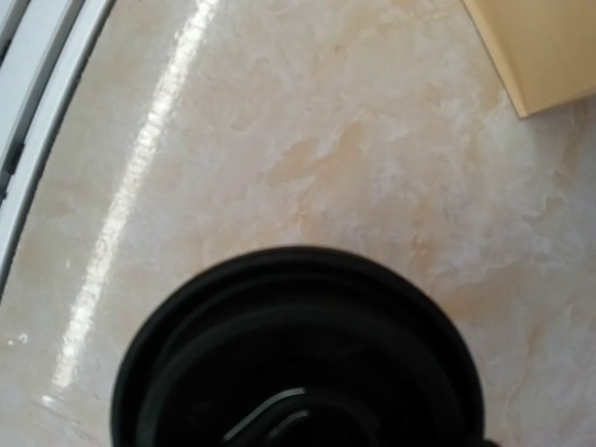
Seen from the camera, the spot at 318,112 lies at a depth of 21 centimetres.
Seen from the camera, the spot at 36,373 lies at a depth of 21 centimetres.
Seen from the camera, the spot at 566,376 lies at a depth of 22 centimetres.
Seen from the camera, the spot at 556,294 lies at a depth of 22 centimetres.
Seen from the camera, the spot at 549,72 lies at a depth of 18 centimetres.
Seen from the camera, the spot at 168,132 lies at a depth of 21 centimetres.
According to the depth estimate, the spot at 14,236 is 21 centimetres from the camera.
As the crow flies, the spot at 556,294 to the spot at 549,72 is 11 centimetres.
